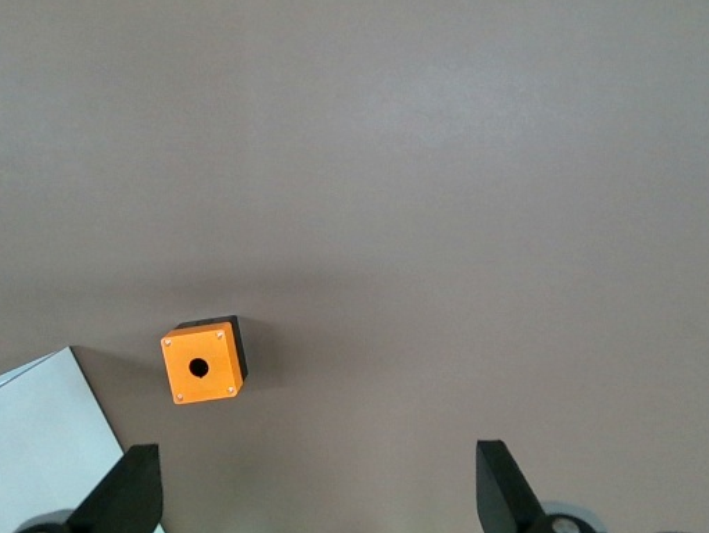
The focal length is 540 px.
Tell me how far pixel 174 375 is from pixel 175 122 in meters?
0.282

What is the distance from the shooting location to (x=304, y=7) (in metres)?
0.579

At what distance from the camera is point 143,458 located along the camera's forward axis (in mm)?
139

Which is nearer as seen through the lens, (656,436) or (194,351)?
(194,351)

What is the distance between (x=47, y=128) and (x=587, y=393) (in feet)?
2.317

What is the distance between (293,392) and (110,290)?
250 millimetres

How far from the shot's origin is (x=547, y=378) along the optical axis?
25.47 inches

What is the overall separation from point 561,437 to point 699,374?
18.2cm

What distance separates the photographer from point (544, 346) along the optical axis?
2.100 ft

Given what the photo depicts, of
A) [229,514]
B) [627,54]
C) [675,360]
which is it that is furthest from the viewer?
[229,514]

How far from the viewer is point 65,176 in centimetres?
61.5

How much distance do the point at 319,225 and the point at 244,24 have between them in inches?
9.32

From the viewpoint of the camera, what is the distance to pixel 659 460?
663 mm

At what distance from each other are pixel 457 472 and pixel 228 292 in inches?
14.12

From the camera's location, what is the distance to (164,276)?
633 millimetres

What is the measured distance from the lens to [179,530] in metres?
0.691

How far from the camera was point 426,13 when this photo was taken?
57.7cm

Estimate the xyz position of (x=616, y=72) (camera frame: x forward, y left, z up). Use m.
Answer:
(0.585, -0.290, 0.214)

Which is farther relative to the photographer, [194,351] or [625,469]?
[625,469]

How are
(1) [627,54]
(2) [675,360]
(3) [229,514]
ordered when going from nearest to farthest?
(1) [627,54] < (2) [675,360] < (3) [229,514]

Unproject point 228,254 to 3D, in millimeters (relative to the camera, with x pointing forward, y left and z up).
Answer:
(628, 148, 14)

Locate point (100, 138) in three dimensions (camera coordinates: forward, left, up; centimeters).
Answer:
(60.7, 29.0, 14.7)

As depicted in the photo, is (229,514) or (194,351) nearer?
(194,351)
